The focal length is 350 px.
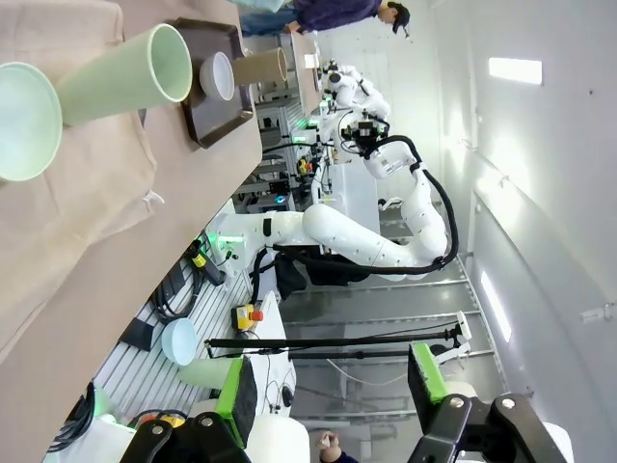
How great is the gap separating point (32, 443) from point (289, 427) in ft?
1.165

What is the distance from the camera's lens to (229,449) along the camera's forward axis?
9.0cm

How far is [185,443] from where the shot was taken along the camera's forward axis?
8.8cm

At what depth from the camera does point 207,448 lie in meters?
0.089

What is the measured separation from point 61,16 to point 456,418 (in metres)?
0.565

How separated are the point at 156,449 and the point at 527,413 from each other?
115 mm

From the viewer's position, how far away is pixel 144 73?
313mm

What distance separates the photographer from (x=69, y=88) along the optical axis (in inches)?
12.76

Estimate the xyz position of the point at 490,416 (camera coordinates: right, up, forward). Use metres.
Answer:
(0.059, -0.056, 0.089)

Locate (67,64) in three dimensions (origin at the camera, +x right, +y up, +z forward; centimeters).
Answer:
(-32.2, 23.9, 35.9)

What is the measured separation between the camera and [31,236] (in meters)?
0.326

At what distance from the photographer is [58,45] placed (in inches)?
13.11

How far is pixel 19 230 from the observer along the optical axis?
11.99 inches

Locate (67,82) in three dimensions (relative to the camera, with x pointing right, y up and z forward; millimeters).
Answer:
(-284, 188, 323)

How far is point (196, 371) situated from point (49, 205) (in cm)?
69.9

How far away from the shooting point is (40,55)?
303mm
